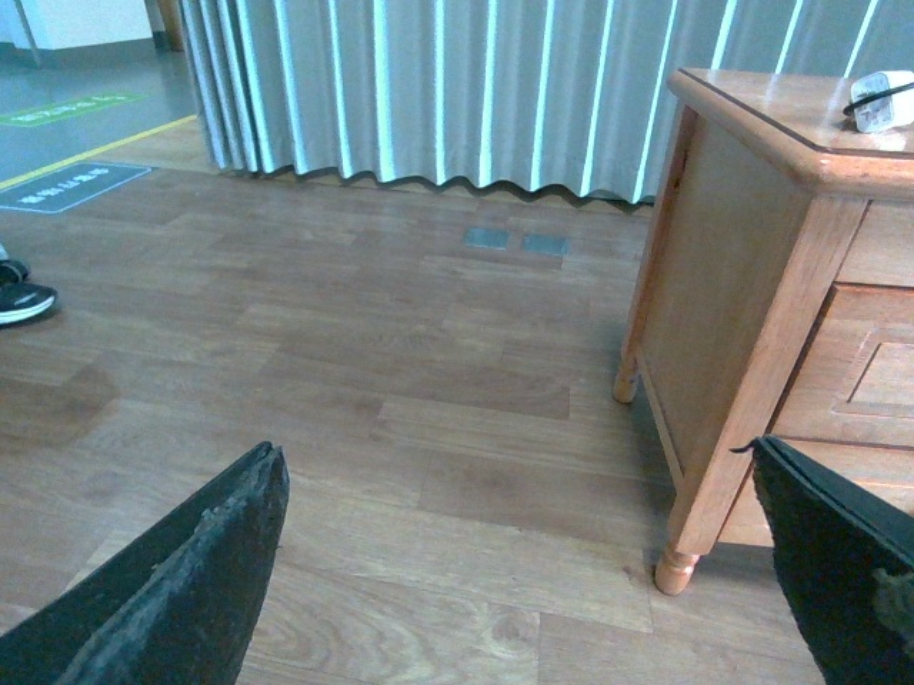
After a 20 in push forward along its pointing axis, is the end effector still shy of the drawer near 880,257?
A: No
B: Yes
A
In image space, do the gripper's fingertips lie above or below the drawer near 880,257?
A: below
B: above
A
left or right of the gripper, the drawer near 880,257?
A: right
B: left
A
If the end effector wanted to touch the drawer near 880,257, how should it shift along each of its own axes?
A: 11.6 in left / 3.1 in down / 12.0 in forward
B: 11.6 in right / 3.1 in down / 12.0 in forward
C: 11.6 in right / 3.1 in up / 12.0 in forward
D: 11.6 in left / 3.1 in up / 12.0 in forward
B
